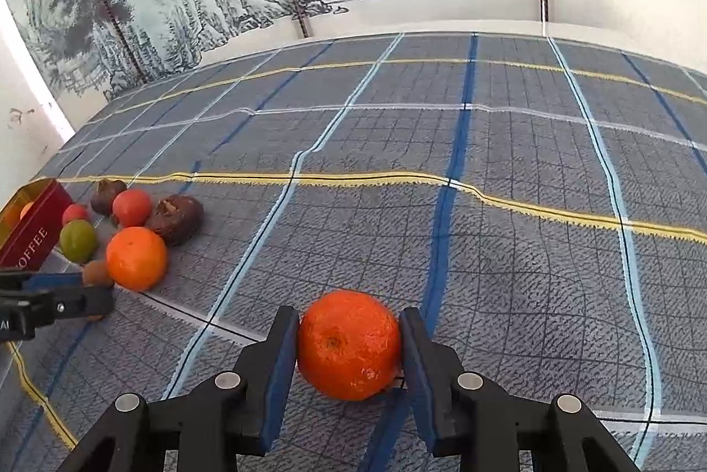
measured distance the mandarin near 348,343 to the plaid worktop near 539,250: 10.2 centimeters
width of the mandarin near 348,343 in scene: 3.3 centimeters
